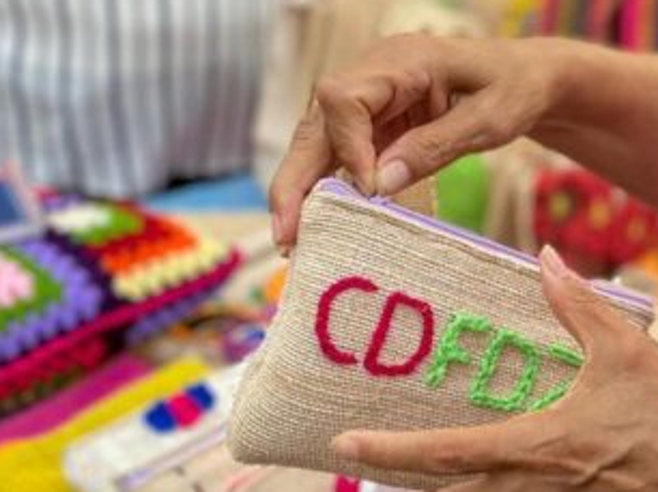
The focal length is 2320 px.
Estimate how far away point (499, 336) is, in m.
0.873
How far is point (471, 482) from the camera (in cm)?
85.5
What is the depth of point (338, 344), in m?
0.863
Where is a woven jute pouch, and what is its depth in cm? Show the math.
Pixel: (398, 336)
Edge pixels: (244, 379), (644, 297)
Size in pixels = √((644 − 244)² + (379 − 297)²) = 408 px
True size ≈ 15.3 cm
Depth = focal length × true size / size in pixels = 2320 × 15.3 / 408 = 87.0 cm
